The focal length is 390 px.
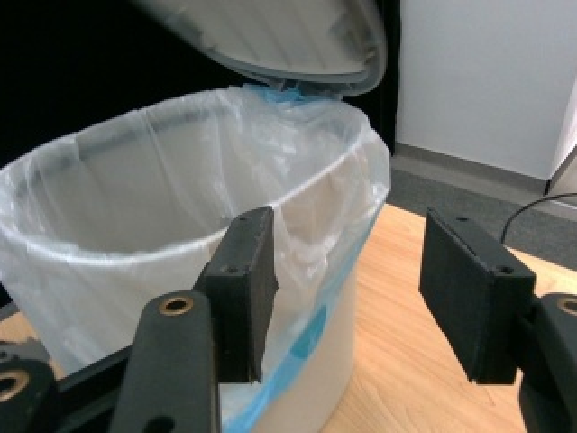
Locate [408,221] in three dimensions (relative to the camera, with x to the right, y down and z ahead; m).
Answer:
(0.173, 0.006, 0.555)

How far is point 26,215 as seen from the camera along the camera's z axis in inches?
9.01

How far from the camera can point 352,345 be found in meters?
0.334

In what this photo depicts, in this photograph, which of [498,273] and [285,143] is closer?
[498,273]

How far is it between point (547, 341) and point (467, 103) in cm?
181.1

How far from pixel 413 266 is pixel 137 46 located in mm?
1040

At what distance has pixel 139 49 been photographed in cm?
114.8

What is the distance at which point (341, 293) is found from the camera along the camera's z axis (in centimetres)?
26.8

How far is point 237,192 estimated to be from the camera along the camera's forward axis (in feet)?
1.084

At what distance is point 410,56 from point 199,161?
5.426 ft

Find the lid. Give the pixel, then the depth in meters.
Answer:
[294,42], 0.274 meters

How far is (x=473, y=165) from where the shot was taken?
1.741 meters

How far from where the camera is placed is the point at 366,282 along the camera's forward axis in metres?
0.462

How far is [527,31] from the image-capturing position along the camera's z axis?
136.7 cm

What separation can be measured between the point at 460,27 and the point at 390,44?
0.286m

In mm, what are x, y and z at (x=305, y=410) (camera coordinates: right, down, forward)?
(13, 141, 285)

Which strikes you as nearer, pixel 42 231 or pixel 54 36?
pixel 42 231

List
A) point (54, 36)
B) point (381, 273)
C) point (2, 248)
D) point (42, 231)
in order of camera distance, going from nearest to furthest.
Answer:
point (2, 248), point (42, 231), point (381, 273), point (54, 36)
